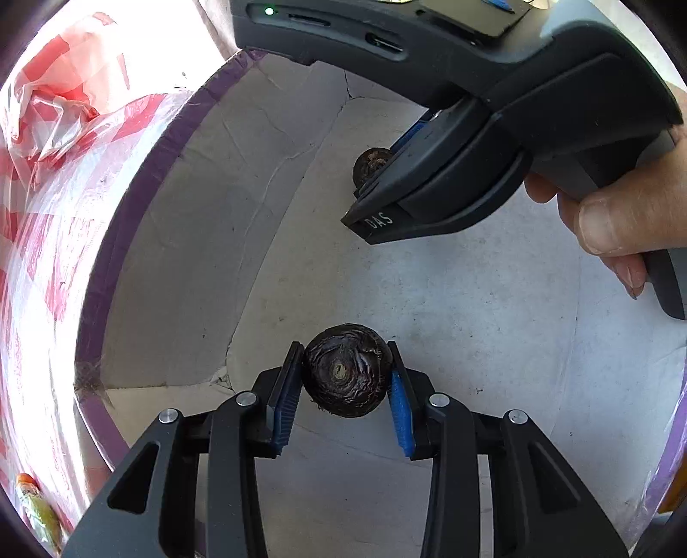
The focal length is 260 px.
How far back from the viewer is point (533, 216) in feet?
0.532

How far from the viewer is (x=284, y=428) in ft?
0.233

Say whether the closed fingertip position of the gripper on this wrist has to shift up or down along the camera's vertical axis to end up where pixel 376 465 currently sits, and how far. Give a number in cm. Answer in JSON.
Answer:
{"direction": "down", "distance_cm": 7.6}

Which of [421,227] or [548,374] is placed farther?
[548,374]

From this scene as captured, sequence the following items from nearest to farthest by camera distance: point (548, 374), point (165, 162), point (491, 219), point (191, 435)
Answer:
point (191, 435)
point (165, 162)
point (548, 374)
point (491, 219)

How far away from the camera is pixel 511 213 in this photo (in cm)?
16.5

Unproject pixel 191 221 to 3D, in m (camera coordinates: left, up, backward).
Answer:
(0.073, 0.031, -0.109)

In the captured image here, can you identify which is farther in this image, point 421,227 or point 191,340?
point 191,340

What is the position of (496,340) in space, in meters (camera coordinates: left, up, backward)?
(-0.095, -0.035, -0.145)

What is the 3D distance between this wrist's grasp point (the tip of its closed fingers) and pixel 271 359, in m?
0.058

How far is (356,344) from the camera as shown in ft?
0.337

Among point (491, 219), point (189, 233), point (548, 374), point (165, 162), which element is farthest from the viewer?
point (491, 219)

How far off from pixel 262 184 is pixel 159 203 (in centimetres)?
7.9

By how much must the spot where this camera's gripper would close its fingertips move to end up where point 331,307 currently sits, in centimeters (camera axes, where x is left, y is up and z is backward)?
(0.9, 2.1, -3.6)

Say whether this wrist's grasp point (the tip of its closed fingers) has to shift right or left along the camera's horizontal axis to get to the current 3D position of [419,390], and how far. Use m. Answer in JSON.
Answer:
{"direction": "right", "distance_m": 0.025}

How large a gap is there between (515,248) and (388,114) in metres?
0.162

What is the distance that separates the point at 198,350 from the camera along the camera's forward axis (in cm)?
13.0

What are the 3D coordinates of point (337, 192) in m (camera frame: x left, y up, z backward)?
(0.006, 0.069, -0.190)

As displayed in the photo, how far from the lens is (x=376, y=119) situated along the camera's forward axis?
207 mm

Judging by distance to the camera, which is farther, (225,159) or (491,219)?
(491,219)

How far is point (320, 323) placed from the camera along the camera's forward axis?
0.539 ft

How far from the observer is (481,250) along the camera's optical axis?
16.2 centimetres

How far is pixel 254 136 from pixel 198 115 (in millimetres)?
45

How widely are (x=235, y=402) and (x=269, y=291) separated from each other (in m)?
0.111

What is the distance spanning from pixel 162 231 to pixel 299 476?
16.0cm

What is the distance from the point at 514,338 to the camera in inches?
5.64

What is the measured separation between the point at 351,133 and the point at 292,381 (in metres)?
0.205
